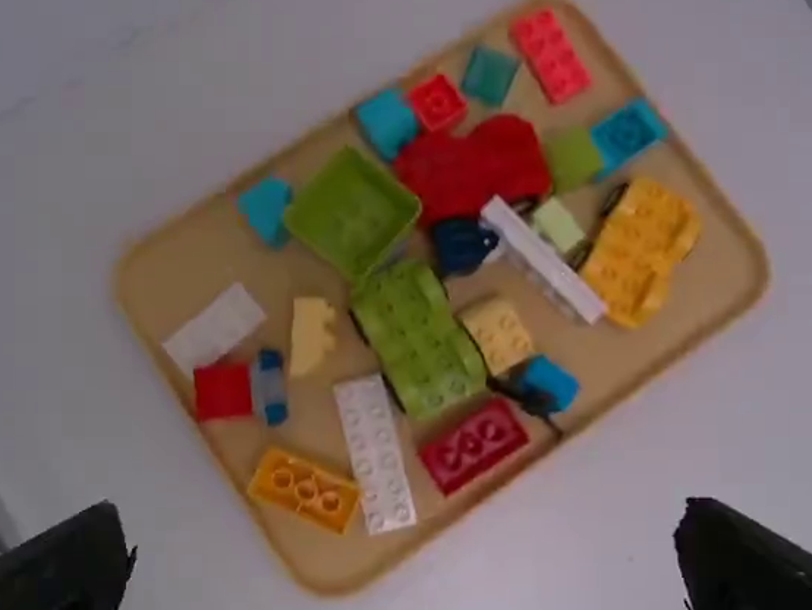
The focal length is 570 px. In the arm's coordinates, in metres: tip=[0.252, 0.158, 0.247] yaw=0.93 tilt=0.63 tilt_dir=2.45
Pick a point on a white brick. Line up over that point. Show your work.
White brick: pixel (375, 453)
Going straight down, the gripper lands at: (390, 453)
Offset right in the picture ≈ -0.009 m
Offset up in the picture ≈ 0.000 m
Picture right, in the arm's axes = (cos(yaw), sin(yaw)) = (cos(0.93), sin(0.93)) = (0.598, 0.802)
Picture up, in the arm's axes = (-sin(yaw), cos(yaw)) = (-0.802, 0.598)
Move = offset right * picture right + offset up * picture up = -0.009 * (0.598, 0.802) + 0.000 * (-0.802, 0.598) = (-0.005, -0.007) m
Goal = tip + move = (0.252, 0.158) + (-0.005, -0.007) = (0.247, 0.151) m
Distance to move = sqrt((-0.005)^2 + (-0.007)^2) = 0.009 m
Lined up to begin with (within 0.02 m)? 0.009 < 0.02, so yes
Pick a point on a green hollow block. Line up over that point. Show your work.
Green hollow block: pixel (353, 213)
Going straight down, the gripper lands at: (390, 453)
Offset right in the picture ≈ -0.021 m
Offset up in the picture ≈ 0.147 m
Picture right, in the arm's axes = (cos(yaw), sin(yaw)) = (cos(0.93), sin(0.93)) = (0.598, 0.802)
Picture up, in the arm's axes = (-sin(yaw), cos(yaw)) = (-0.802, 0.598)
Move = offset right * picture right + offset up * picture up = -0.021 * (0.598, 0.802) + 0.147 * (-0.802, 0.598) = (-0.130, 0.071) m
Goal = tip + move = (0.252, 0.158) + (-0.130, 0.071) = (0.122, 0.229) m
Distance to move = sqrt((-0.130)^2 + 0.071^2) = 0.148 m
Lined up to begin with (within 0.02 m)? 0.148 >= 0.02, so no
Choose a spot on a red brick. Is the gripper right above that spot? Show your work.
Red brick: pixel (472, 445)
Going straight down, the gripper lands at: (390, 453)
Offset right in the picture ≈ 0.051 m
Offset up in the picture ≈ 0.005 m
Picture right, in the arm's axes = (cos(yaw), sin(yaw)) = (cos(0.93), sin(0.93)) = (0.598, 0.802)
Picture up, in the arm's axes = (-sin(yaw), cos(yaw)) = (-0.802, 0.598)
Move = offset right * picture right + offset up * picture up = 0.051 * (0.598, 0.802) + 0.005 * (-0.802, 0.598) = (0.026, 0.044) m
Goal = tip + move = (0.252, 0.158) + (0.026, 0.044) = (0.278, 0.202) m
Distance to move = sqrt(0.026^2 + 0.044^2) = 0.051 m
Lined up (within 0.02 m)? 0.051 >= 0.02, so no
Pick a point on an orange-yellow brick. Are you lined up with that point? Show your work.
Orange-yellow brick: pixel (304, 491)
Going straight down, the gripper lands at: (390, 453)
Offset right in the picture ≈ -0.052 m
Offset up in the picture ≈ -0.022 m
Picture right, in the arm's axes = (cos(yaw), sin(yaw)) = (cos(0.93), sin(0.93)) = (0.598, 0.802)
Picture up, in the arm's axes = (-sin(yaw), cos(yaw)) = (-0.802, 0.598)
Move = offset right * picture right + offset up * picture up = -0.052 * (0.598, 0.802) + (-0.022) * (-0.802, 0.598) = (-0.013, -0.055) m
Goal = tip + move = (0.252, 0.158) + (-0.013, -0.055) = (0.239, 0.103) m
Distance to move = sqrt((-0.013)^2 + (-0.055)^2) = 0.057 m
Lined up (within 0.02 m)? 0.057 >= 0.02, so no
